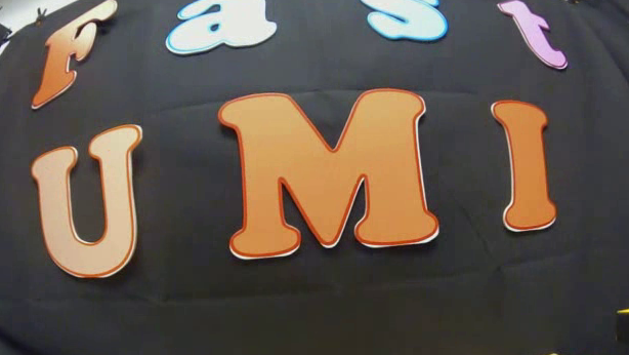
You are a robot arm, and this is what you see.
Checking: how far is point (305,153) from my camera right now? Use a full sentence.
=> The z-distance from the camera to point (305,153) is 59.7 cm.
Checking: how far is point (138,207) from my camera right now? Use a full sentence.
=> The z-distance from the camera to point (138,207) is 54.9 cm.
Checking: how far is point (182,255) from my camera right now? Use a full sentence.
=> The z-distance from the camera to point (182,255) is 55.1 cm.
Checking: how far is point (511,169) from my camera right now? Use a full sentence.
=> The z-distance from the camera to point (511,169) is 64.8 cm.
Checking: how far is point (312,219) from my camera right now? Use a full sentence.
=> The z-distance from the camera to point (312,219) is 58.1 cm.
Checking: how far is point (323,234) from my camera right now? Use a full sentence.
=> The z-distance from the camera to point (323,234) is 57.9 cm.
